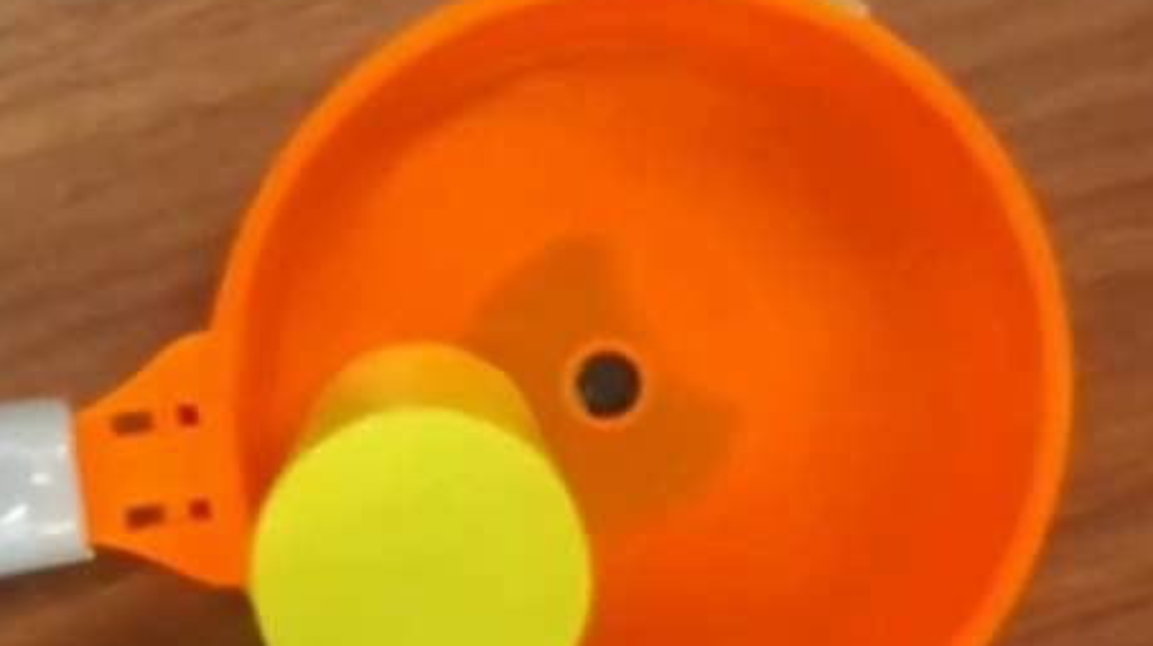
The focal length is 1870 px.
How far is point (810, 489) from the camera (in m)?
0.215
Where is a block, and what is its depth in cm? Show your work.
Pixel: (426, 578)
Endpoints: (257, 631), (560, 475)
Apparent span = sqrt((560 - 257)^2 + (631 - 475)^2) = 341 px
Actual span: about 2.9 cm
Depth = focal length * actual span / apparent span = 1870 * 2.9 / 341 = 15.9 cm
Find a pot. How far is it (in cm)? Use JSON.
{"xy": [823, 400], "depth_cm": 21.4}
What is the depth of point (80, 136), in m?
0.212
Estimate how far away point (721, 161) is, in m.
0.206
